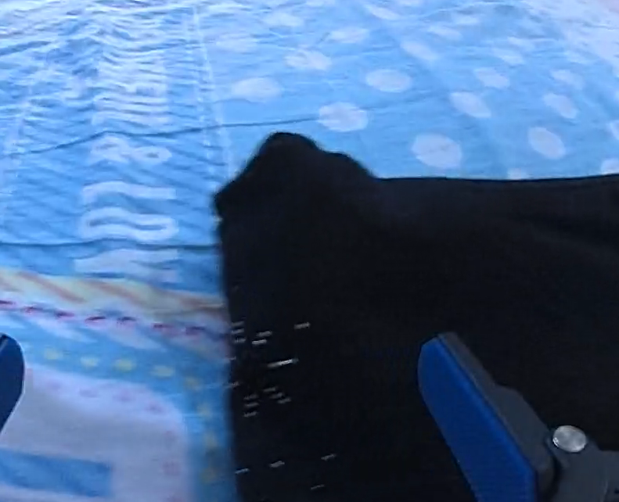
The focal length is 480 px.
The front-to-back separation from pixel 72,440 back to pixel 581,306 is 3.2 centimetres.
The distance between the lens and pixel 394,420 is 14.3 centimetres.
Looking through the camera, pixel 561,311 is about 16.7 centimetres away.
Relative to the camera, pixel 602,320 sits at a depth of 16.4 centimetres.
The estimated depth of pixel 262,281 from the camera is 17.2 centimetres.
